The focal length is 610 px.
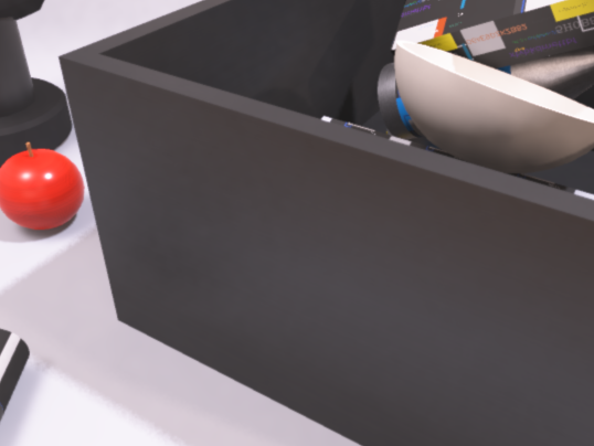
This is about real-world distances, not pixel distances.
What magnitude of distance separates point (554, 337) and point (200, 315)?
18.5 centimetres

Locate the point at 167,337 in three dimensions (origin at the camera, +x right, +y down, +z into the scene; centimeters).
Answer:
(-7.6, 6.7, 36.4)

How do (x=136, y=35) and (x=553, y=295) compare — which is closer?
(x=553, y=295)

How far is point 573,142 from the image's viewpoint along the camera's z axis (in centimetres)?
30.4

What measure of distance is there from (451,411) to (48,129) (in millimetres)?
422

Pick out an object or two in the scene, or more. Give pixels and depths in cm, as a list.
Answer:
- bowl [492,114]: 29.5 cm

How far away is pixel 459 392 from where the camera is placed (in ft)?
0.84

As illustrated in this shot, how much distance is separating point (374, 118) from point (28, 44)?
0.44 meters

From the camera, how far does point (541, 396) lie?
0.768ft

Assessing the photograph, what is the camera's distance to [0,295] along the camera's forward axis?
0.40 m

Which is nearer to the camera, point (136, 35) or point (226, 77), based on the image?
point (136, 35)

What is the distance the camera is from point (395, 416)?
288mm

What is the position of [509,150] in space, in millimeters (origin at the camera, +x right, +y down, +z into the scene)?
(108, -37, 308)

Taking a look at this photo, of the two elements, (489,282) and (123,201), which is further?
(123,201)

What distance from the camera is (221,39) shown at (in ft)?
1.19

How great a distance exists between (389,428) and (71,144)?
1.321 feet

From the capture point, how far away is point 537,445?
0.25 metres

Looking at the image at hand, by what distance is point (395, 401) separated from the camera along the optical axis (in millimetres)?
282
